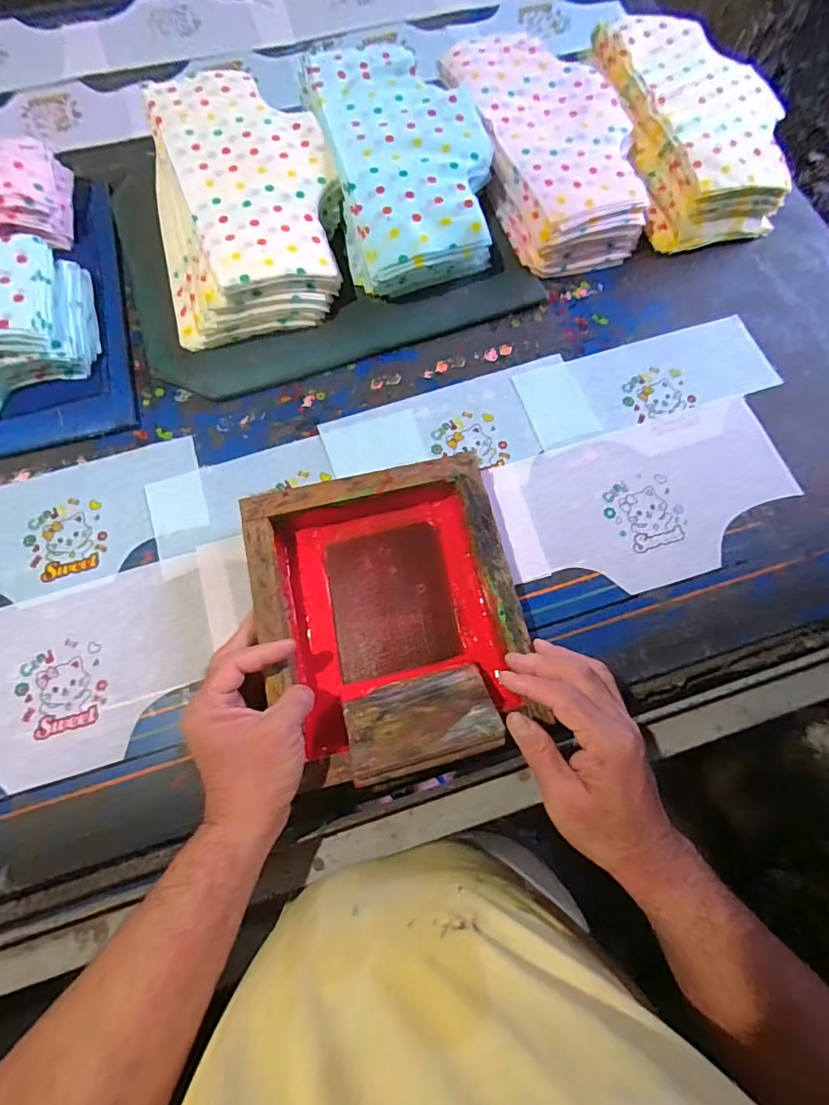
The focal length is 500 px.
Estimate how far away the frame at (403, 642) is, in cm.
44.7
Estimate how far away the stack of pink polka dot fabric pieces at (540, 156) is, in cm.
62.4
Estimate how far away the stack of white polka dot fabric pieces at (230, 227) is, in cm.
57.7
